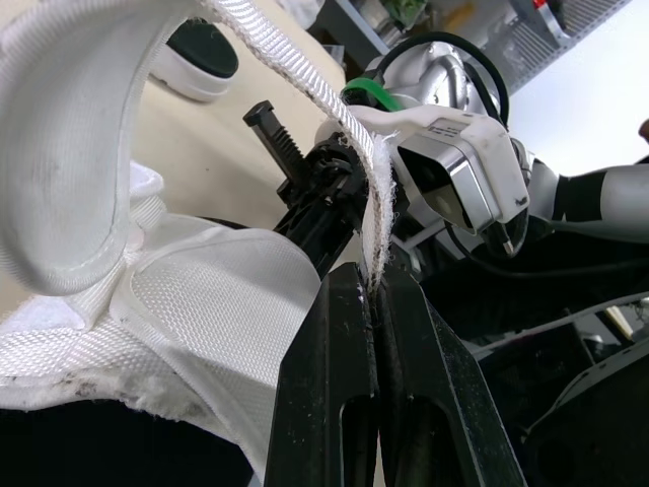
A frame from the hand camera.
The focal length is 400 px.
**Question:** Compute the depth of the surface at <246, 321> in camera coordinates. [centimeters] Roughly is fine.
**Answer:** Approx. 11 cm

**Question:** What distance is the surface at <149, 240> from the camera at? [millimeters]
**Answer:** Approx. 129 mm

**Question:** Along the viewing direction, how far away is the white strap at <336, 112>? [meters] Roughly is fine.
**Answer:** Approx. 0.07 m

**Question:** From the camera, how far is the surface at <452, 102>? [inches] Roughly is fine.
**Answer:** Approx. 9 in

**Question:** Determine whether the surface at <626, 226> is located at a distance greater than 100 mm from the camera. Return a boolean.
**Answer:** True

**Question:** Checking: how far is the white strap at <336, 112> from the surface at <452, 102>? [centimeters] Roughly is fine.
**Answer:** Approx. 20 cm

